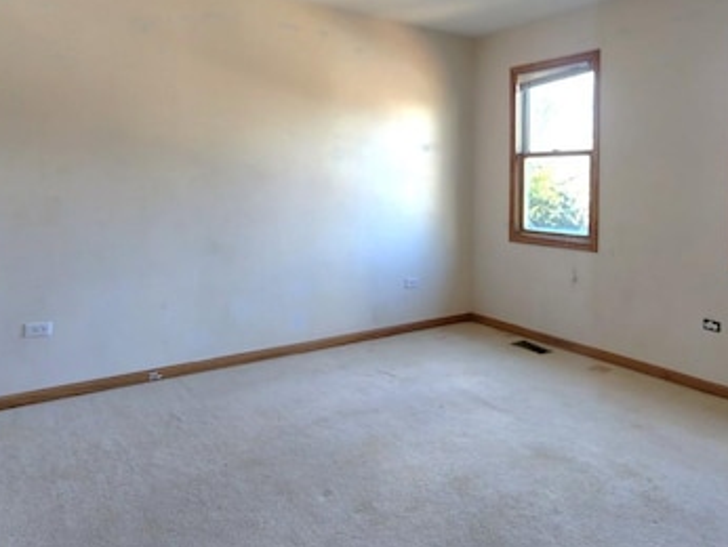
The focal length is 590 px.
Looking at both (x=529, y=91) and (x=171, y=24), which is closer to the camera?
(x=171, y=24)

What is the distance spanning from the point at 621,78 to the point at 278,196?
2623 mm

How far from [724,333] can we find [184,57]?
3863 mm

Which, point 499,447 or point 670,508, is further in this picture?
point 499,447

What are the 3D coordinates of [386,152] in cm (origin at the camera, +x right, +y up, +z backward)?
(20, 102, -480)

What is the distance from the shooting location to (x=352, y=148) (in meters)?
4.63

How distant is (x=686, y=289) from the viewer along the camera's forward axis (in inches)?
142

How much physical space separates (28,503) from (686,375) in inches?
139

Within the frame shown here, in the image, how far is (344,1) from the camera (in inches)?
166

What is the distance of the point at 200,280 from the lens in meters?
4.22

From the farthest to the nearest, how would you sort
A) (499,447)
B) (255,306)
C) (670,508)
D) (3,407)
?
1. (255,306)
2. (3,407)
3. (499,447)
4. (670,508)

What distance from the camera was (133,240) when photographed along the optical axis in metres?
3.97

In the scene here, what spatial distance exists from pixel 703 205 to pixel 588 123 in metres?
1.14

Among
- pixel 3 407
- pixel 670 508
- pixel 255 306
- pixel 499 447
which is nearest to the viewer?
pixel 670 508

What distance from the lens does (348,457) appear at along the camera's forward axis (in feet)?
9.79

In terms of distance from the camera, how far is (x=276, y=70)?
166 inches

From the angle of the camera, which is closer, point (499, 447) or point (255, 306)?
point (499, 447)

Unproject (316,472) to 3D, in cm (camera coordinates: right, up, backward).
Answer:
(-19, -87, -286)

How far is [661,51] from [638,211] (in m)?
1.09

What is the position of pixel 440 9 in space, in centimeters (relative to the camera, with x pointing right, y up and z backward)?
(60, 206, -430)

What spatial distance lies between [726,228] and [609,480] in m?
1.77

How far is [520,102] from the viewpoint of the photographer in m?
4.80

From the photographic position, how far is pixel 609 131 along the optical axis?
3966 millimetres
